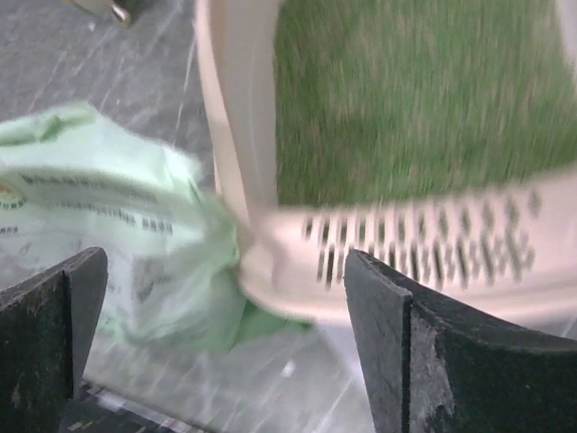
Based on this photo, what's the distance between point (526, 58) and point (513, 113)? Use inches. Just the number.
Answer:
1.7
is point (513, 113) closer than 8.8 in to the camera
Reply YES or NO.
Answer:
NO
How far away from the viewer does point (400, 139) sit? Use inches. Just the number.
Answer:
14.1
